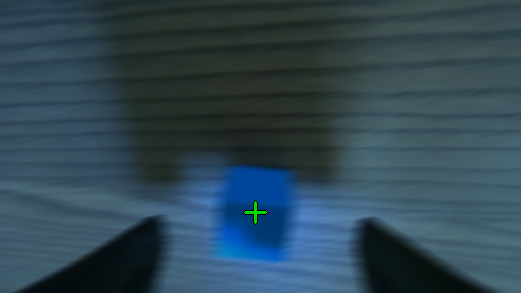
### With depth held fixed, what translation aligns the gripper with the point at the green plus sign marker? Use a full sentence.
Relative to where the gripper currently aims, the point at the green plus sign marker lies 0.1 inches left and 0.4 inches up.

